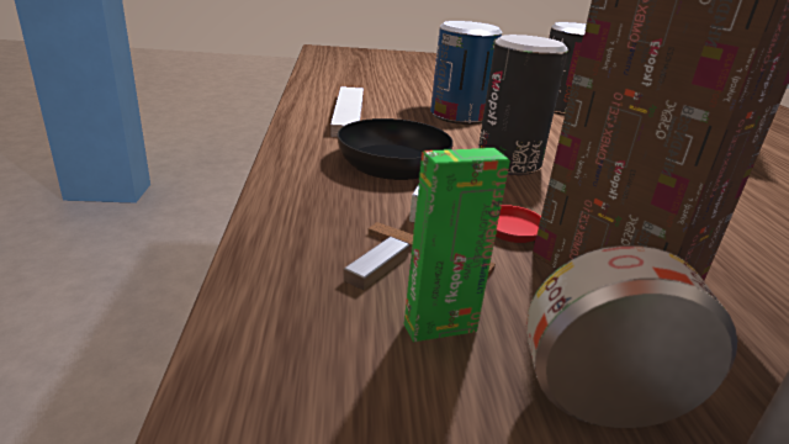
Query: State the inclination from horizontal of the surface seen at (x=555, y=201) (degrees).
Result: 90°.
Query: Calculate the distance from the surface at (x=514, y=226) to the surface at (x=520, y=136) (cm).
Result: 11.5 centimeters.
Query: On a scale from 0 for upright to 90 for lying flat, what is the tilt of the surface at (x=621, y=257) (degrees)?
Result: 74°.
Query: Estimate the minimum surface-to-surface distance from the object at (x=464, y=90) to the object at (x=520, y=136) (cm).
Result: 8.8 centimeters.
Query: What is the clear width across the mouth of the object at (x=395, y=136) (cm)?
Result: 10.9 centimeters.
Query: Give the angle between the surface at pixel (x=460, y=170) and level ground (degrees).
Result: 90°.
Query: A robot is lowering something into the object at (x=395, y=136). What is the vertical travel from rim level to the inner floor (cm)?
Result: 2.5 centimeters.
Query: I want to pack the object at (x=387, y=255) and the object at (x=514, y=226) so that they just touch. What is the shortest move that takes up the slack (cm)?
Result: 7.2 centimeters.
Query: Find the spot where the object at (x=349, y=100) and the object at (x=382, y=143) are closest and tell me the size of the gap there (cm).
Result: 1.8 centimeters.
